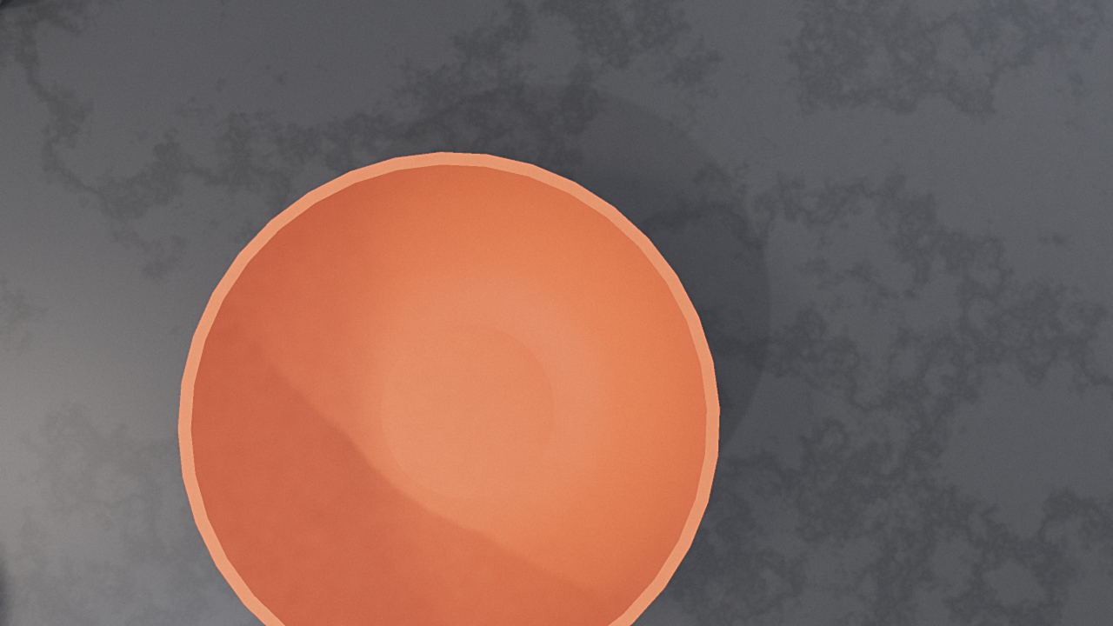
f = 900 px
point (357, 414) camera depth (meters): 0.256
measured depth of the bowl at (449, 405) (meters): 0.257
point (179, 515) z distance from camera (meters): 0.259
measured depth of point (162, 396) (meters): 0.261
measured depth of point (909, 433) (meters): 0.260
the bowl at (449, 405) to point (357, 414) straight line (meters): 0.026
